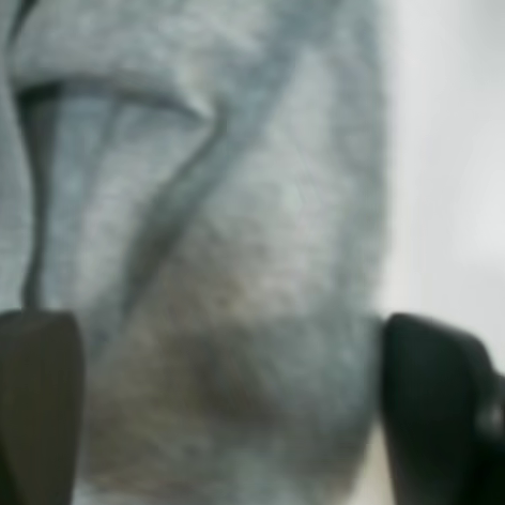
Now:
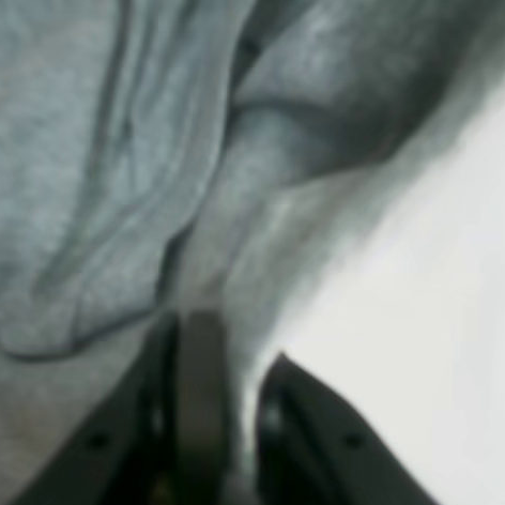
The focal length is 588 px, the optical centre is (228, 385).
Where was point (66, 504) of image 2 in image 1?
on the gripper
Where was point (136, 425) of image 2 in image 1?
on the gripper
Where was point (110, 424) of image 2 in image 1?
on the gripper
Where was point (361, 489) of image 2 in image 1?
on the gripper
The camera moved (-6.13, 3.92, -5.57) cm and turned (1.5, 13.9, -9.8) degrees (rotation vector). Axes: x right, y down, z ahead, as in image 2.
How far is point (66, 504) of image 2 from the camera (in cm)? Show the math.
Same point in image 1: it moves with the camera, so can't triangulate
Depth by eye ≈ 7.2 cm
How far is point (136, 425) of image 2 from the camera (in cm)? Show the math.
Same point in image 1: it moves with the camera, so can't triangulate
Depth by eye ≈ 8.8 cm
